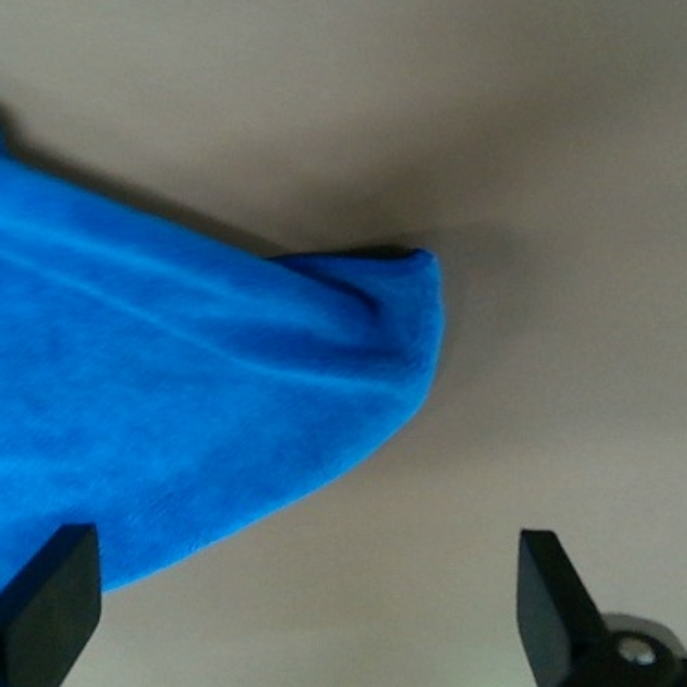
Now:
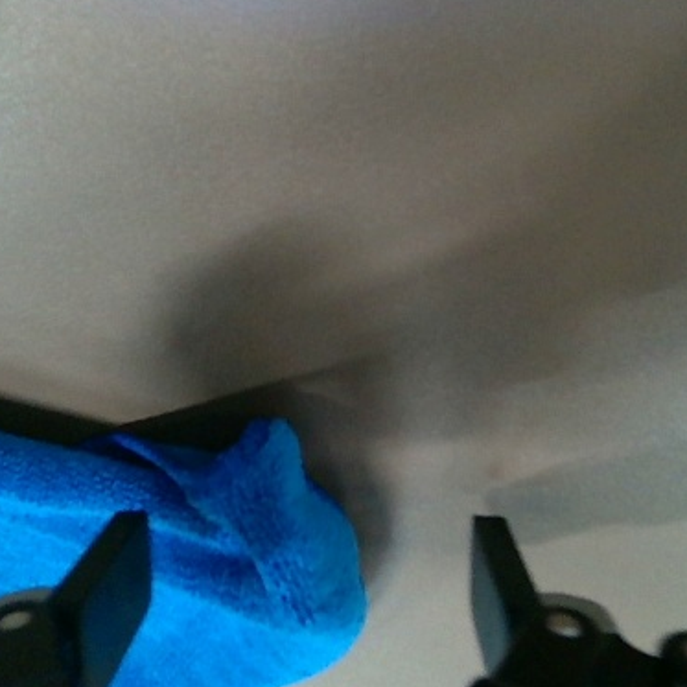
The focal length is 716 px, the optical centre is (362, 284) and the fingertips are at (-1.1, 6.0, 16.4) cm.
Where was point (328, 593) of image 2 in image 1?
[432, 348]
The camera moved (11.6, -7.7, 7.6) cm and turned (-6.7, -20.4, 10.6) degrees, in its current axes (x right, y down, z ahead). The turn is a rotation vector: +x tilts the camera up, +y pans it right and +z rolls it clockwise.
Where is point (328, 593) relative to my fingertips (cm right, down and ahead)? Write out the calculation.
Same point in image 1: (432, 348)
Lens distortion: small
Without the rotation = (432, 348) rotated by (6.7, 20.4, -10.6) degrees = (713, 225)
Disparity in x = 713 - 328 = 385 px
Pixels from centre = 713 - 362 = 351 px
Depth = (focal length * move right - pixels from centre * move ahead) / disparity = (716 * 11.6 - 351 * 7.6) / 385 = (8305.6 - 2667.6) / 385 = 5638 / 385 = 14.6 cm
Right of the camera = (x - centre x) * depth / focal length = (328 - 362) * 14.6 / 716 = -0.7 cm
Down from the camera = (y - centre y) * depth / focal length = (593 - 284) * 14.6 / 716 = 6.3 cm
Offset = (right, down, depth) - fingertips = (-0.7, 6.3, 14.6) - (-1.1, 6.0, 16.4) = (0.4, 0.3, -1.8) cm
Between the fingers? yes
